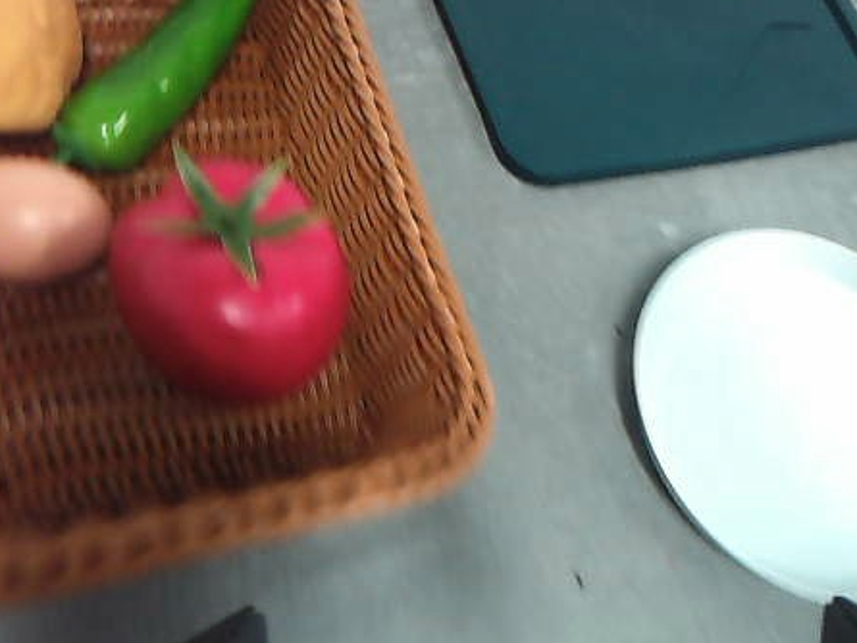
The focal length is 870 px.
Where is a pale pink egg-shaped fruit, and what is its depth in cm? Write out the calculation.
Pixel: (14, 216)
Edges: (17, 156), (17, 282)
Apparent span = 282 - 156 = 126 px
Physical span: about 4.3 cm
Depth = focal length * physical span / apparent span = 870 * 4.3 / 126 = 29.7 cm
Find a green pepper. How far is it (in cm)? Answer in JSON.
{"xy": [168, 66], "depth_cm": 35.0}
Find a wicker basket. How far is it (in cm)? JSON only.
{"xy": [411, 272], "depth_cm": 32.5}
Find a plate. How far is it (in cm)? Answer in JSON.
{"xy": [815, 416], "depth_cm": 42.6}
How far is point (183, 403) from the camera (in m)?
0.332
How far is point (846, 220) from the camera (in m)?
0.490
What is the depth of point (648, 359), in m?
0.402
